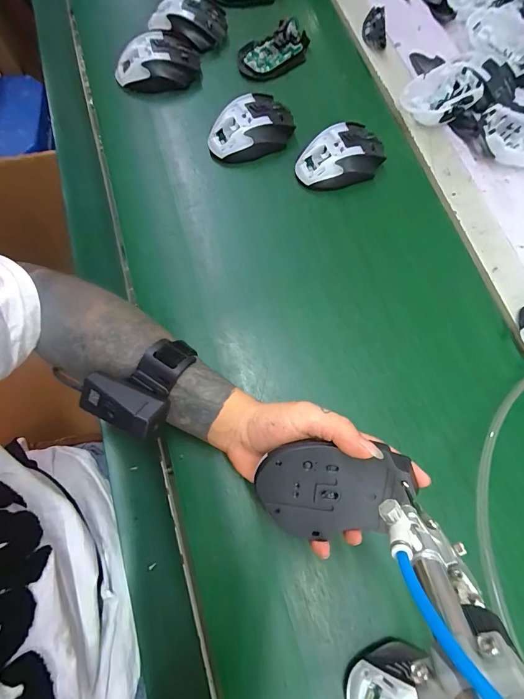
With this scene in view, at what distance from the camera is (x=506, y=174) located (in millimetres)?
468

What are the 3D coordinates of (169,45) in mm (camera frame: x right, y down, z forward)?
(-126, -416, 479)

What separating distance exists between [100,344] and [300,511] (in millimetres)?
212

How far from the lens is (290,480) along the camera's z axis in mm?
258

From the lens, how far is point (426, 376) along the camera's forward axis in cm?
38.9

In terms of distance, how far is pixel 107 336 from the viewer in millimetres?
300

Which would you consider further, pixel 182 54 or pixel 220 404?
pixel 182 54

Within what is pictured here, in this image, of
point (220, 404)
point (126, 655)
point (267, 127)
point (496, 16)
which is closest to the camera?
point (220, 404)

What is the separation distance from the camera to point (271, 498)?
262mm

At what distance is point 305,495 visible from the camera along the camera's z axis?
25.9 centimetres

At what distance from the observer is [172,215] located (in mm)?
438

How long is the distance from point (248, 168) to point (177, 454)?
0.368m

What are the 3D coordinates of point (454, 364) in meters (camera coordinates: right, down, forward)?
(0.218, 0.017, 0.396)

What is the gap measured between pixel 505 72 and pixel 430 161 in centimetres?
19.2

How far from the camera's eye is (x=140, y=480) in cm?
33.5

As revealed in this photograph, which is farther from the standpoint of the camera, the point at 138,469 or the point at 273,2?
the point at 273,2

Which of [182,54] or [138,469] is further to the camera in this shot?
[182,54]

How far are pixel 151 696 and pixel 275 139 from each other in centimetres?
59.0

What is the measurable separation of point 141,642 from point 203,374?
0.741 feet

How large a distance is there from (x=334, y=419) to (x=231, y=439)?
9.2 cm

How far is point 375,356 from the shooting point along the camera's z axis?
390mm

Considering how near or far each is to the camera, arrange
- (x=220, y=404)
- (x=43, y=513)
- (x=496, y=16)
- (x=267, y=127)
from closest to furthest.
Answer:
(x=220, y=404) < (x=43, y=513) < (x=267, y=127) < (x=496, y=16)

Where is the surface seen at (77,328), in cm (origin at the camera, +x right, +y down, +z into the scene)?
(-15.5, -1.8, 29.5)
